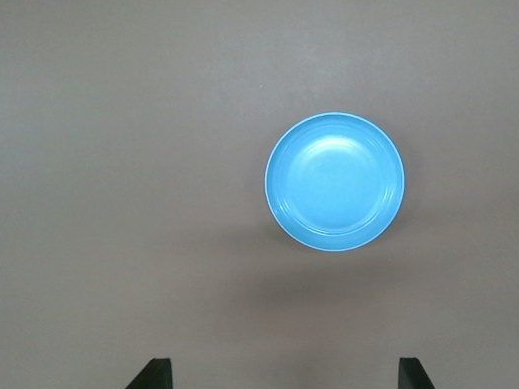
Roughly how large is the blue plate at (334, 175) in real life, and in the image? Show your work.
Real size ≈ 19.6 cm
Edge pixels: (265, 182), (403, 182)
Size in pixels = 403 − 265 = 138 px
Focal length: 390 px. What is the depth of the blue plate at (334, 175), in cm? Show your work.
Distance = focal length × real size / size in pixels = 390 × 19.6 / 138 = 55.4 cm
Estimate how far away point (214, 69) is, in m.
0.54
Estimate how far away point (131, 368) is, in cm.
63.9
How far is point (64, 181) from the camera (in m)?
0.57
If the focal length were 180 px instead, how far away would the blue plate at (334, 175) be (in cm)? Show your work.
Distance = focal length × real size / size in pixels = 180 × 19.6 / 138 = 25.6 cm
